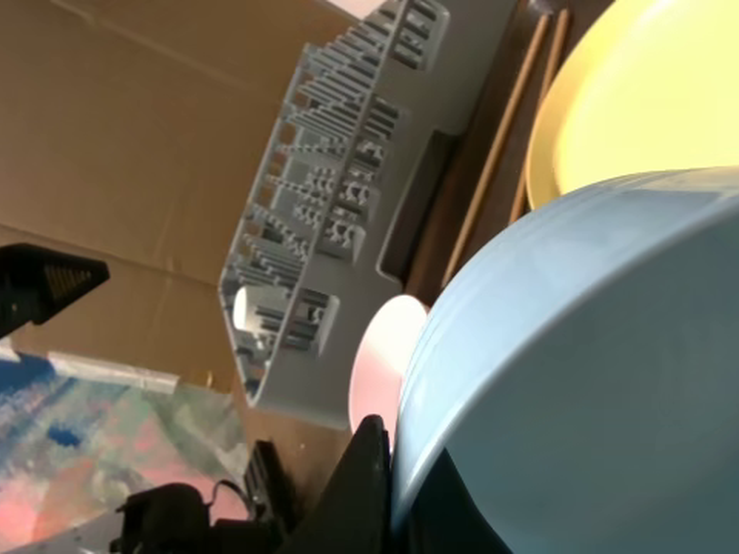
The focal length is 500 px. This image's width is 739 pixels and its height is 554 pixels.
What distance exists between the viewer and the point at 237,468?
1.120 metres

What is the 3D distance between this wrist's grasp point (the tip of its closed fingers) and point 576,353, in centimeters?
5.3

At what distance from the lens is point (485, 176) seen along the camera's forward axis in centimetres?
40.6

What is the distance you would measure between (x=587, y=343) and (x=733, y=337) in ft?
0.117

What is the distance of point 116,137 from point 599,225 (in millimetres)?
974

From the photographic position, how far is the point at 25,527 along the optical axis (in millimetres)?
1002

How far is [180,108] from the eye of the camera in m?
0.910

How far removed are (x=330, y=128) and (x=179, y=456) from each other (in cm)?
76.7

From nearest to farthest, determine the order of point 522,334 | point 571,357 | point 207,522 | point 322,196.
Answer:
point 522,334
point 571,357
point 207,522
point 322,196

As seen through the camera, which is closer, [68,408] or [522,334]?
[522,334]

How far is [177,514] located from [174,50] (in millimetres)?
766

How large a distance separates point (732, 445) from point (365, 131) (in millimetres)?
383

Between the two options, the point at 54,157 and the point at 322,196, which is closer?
the point at 322,196

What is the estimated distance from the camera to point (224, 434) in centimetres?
110.0

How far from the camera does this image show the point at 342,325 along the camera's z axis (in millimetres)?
481

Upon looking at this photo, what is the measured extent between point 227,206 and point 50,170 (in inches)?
11.60

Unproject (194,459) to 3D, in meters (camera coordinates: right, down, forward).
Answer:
(-0.375, 0.393, 1.090)

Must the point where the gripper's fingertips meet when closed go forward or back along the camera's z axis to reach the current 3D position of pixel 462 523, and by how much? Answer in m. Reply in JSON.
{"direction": "back", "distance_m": 0.036}

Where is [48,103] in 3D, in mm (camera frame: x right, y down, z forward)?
(-535, -289, 848)

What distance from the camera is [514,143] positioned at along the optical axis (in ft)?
1.268

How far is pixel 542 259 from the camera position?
77 mm

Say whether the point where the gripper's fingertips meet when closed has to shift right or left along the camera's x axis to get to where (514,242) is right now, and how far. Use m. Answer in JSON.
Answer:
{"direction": "right", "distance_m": 0.023}

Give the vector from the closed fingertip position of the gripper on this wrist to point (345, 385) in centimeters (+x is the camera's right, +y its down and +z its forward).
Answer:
(-2.7, 7.3, 40.1)

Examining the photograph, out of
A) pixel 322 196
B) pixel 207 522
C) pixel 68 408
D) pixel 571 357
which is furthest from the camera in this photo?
pixel 68 408

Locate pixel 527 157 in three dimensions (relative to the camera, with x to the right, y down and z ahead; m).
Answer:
(0.107, -0.081, 0.333)

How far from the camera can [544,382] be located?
0.386 feet

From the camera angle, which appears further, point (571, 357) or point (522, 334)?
point (571, 357)
